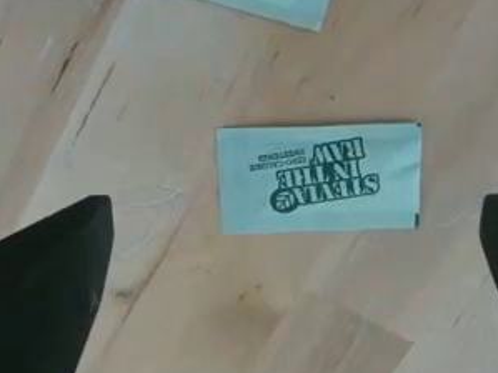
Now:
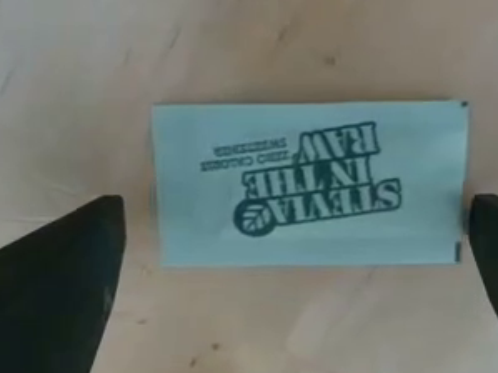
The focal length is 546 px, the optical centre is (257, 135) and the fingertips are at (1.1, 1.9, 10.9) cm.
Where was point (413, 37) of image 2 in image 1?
[386, 83]
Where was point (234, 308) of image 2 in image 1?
[269, 261]
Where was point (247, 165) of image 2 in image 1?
[279, 166]
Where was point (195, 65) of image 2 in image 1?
[246, 102]
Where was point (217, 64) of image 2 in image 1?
[260, 101]
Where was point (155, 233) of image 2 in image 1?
[218, 212]
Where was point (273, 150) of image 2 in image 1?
[296, 156]
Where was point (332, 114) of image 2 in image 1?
[334, 132]
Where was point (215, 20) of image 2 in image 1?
[259, 73]
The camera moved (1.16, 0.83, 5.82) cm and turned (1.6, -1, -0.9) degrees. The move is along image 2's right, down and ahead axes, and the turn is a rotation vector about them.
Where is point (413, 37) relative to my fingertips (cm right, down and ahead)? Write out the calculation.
In image 1: (386, 83)
Lens distortion: small
Corrected for the turn = (386, 83) rotated by (-1.6, 1, 0.9) degrees = (396, 100)
Parallax in y = 100 − 37 = 63 px
Pixels from centre = 100 − 135 = -35 px
Depth = (focal length × move down − pixels from centre × move ahead) / parallax = (546 × 0.83 − (-35) × 5.82) / 63 = (453.18 − (-203.7)) / 63 = 656.88 / 63 = 10.4 cm
Right of the camera = (x − centre x) × depth / focal length = (413 − 257) × 10.4 / 546 = 3.0 cm
Down from the camera = (y − centre y) × depth / focal length = (37 − 135) × 10.4 / 546 = -1.9 cm
Offset = (right, down, depth) − fingertips = (3.0, -1.9, 10.4) − (1.1, 1.9, 10.9) = (1.9, -3.8, -0.5) cm
If I closed now, would that point be between the fingertips? no
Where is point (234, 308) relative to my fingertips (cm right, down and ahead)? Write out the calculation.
In image 1: (269, 261)
Lens distortion: small
Corrected for the turn = (269, 261) rotated by (-1.6, 1, 0.9) degrees = (277, 277)
Parallax in x = 277 − 234 = 43 px
Pixels from centre = 277 − 257 = 20 px
Depth = (focal length × move right − pixels from centre × move ahead) / parallax = (546 × 1.16 − 20 × 5.82) / 43 = (633.36 − 116.4) / 43 = 516.96 / 43 = 12.0 cm
Right of the camera = (x − centre x) × depth / focal length = (234 − 257) × 12.0 / 546 = -0.5 cm
Down from the camera = (y − centre y) × depth / focal length = (308 − 135) × 12.0 / 546 = 3.8 cm
Offset = (right, down, depth) − fingertips = (-0.5, 3.8, 12.0) − (1.1, 1.9, 10.9) = (-1.6, 1.9, 1.1) cm
If I closed now, would that point be between the fingertips? no
